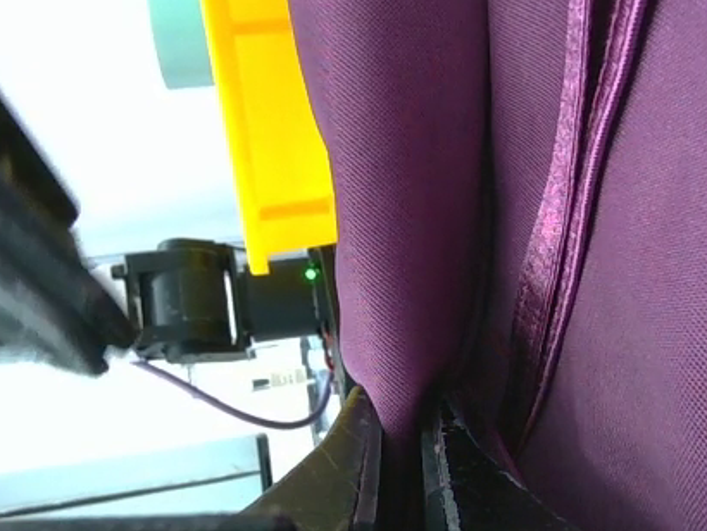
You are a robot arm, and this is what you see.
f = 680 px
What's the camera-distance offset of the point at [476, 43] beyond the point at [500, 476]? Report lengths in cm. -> My estimate is 3.5 cm.
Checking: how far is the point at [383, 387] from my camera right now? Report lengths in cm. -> Depth: 11.5 cm.
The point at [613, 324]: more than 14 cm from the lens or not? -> Nope.
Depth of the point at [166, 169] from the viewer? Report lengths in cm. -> I'd estimate 83.5 cm.
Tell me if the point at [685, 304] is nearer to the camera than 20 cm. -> Yep.
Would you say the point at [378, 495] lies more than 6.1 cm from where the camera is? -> Yep.
